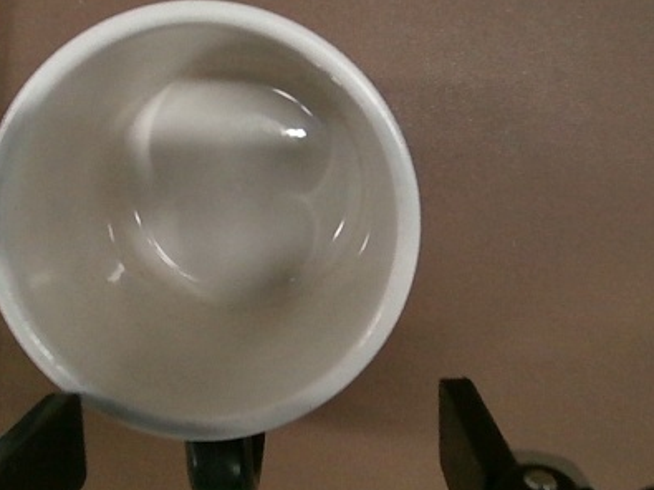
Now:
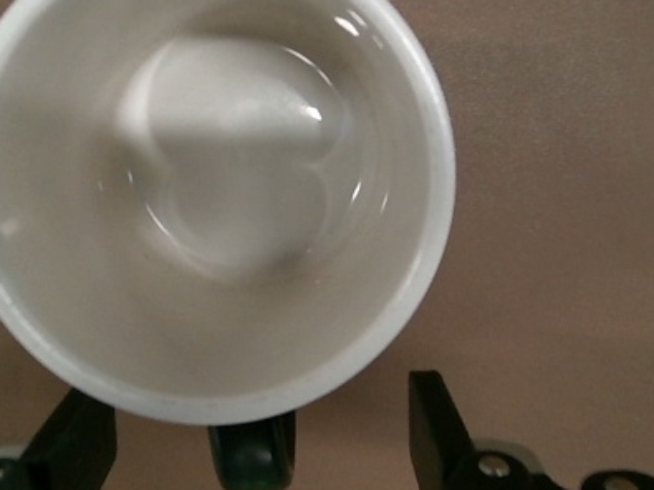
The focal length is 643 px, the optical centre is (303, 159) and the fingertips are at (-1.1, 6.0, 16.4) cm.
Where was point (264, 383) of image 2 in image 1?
[251, 401]
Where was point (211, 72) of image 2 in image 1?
[208, 110]
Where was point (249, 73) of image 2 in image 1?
[243, 112]
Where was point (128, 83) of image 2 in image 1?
[134, 118]
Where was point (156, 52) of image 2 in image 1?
[159, 92]
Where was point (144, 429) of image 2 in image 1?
[139, 441]
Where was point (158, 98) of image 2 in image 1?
[160, 133]
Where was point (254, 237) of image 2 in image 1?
[244, 263]
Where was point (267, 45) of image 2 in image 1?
[260, 85]
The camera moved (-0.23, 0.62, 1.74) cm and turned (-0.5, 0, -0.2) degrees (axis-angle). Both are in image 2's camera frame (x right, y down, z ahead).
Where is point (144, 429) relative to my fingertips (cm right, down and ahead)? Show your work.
Match in image 1: (139, 441)
Lens distortion: small
Corrected for the turn = (139, 441) rotated by (0.5, 0, 0.2) degrees = (139, 434)
Shift in x = 139 − 144 = -5 px, too small to triangulate
Estimated depth ≈ 21.0 cm
Right of the camera = (x − centre x) × depth / focal length = (144 − 303) × 21.0 / 643 = -5.2 cm
Down from the camera = (y − centre y) × depth / focal length = (429 − 159) × 21.0 / 643 = 8.8 cm
From the fingertips = (right, down, depth) − fingertips = (-5.2, 8.8, 21.0) − (-1.1, 6.0, 16.4) = (-4.1, 2.8, 4.6) cm
Between the fingers? no
